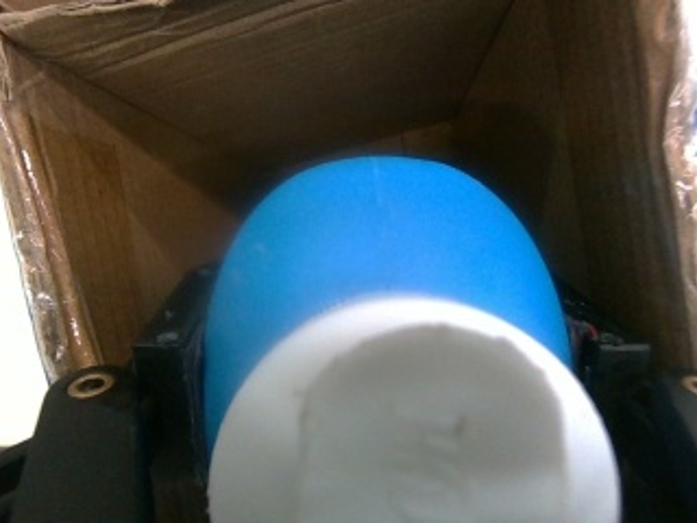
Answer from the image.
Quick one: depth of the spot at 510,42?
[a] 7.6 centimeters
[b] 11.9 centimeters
b
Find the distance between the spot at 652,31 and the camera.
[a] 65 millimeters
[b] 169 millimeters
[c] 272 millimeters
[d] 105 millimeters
a
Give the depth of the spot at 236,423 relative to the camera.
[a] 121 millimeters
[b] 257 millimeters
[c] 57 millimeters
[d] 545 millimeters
c
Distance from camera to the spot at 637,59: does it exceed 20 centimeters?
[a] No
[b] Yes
a
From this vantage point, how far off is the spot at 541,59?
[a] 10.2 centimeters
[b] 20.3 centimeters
a
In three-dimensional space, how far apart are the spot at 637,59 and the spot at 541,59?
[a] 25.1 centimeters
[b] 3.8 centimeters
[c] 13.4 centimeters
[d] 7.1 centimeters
b
